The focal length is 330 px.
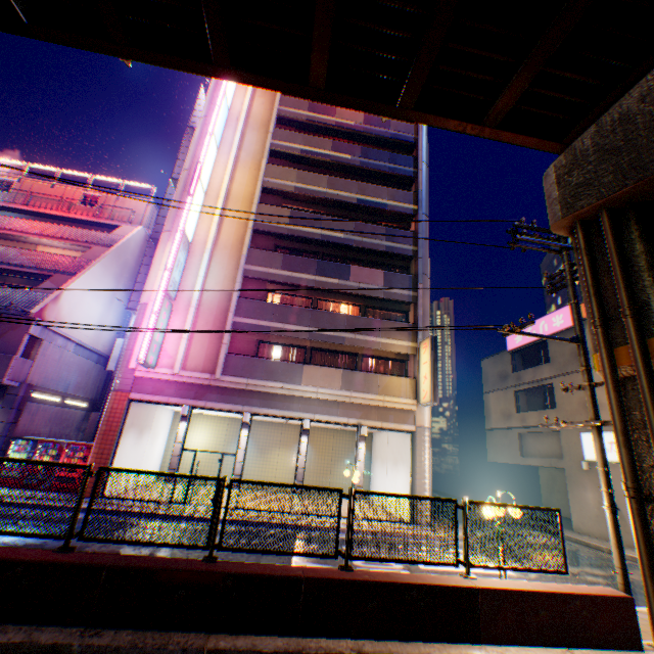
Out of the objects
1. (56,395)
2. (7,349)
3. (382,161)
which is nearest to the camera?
(7,349)

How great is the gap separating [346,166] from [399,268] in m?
8.04

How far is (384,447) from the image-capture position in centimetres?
2083

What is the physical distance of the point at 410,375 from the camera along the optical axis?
18.9 m

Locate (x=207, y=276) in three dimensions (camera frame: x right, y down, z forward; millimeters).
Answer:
(-6513, -2767, 17891)

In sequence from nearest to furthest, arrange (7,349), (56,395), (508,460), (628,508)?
(628,508) < (7,349) < (56,395) < (508,460)

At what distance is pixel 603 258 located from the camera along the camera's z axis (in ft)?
20.2

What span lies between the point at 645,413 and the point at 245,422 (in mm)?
14343

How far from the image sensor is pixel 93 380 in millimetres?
20500

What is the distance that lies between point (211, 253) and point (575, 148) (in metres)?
16.4

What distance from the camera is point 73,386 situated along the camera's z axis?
61.0 feet

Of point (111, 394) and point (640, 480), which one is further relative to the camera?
point (111, 394)

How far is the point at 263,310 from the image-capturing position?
17547 mm

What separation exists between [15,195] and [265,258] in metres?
21.3

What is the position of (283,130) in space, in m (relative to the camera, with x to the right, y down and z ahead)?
(-2.91, -13.20, 21.94)

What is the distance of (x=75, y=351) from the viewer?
18.3 metres

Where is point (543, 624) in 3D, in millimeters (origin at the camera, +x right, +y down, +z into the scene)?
(3671, 5060, 5555)

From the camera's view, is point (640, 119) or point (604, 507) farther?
point (604, 507)

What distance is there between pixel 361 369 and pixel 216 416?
433 inches

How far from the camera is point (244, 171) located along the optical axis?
20562mm

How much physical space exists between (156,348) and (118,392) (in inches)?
107

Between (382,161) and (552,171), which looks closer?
(552,171)

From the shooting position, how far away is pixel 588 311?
20.7 feet
